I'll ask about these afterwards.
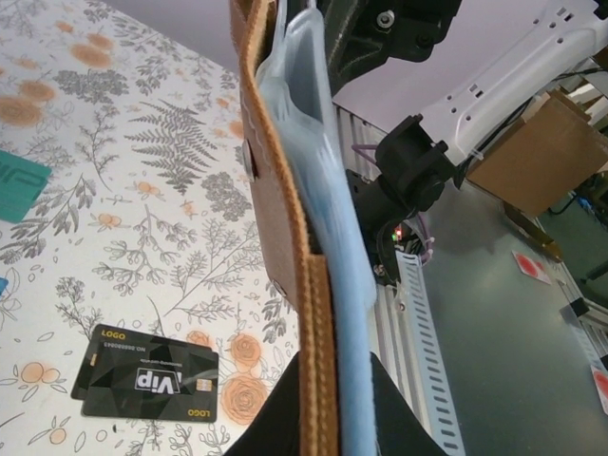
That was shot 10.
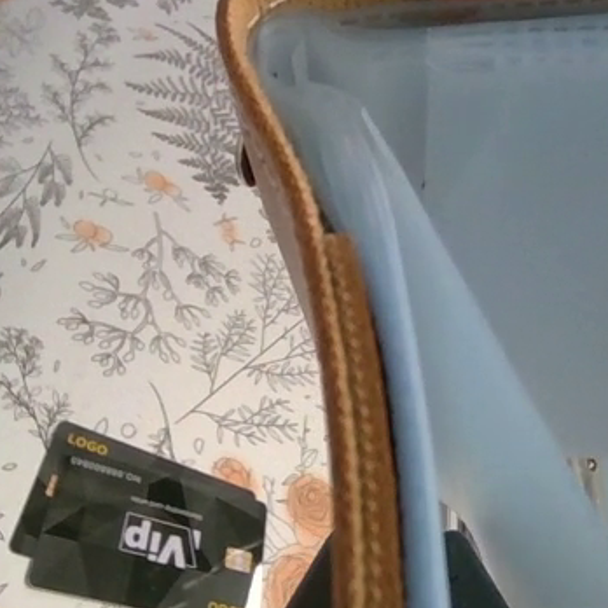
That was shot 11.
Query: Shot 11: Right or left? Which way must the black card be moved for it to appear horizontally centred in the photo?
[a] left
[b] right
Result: [b]
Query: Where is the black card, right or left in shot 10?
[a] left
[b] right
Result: [a]
